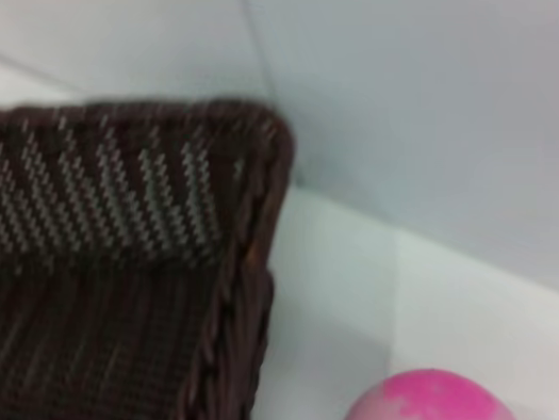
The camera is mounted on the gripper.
[request] Estimate how far from the lens pixel column 450, row 338 is.
[reply] 29.2 cm.
[request] Depth reading at pixel column 423, row 148?
[reply] 28.1 cm.
[request] Which is nearer to the camera, would you say: pixel column 265, row 226 or pixel column 80, row 194?
[reply] Pixel column 265, row 226.
[request] From where this photo was taken, how far away is pixel column 549, row 372?
[reply] 27.1 cm.
[request] If you measured straight from pixel column 69, row 258 to pixel column 450, row 338 with a ruler, what would you get?
[reply] 20.1 cm.
[request] Estimate the camera's range to pixel column 356, row 223.
[reply] 34.8 cm.
[request] Say the depth of pixel column 69, row 258.
[reply] 35.0 cm.
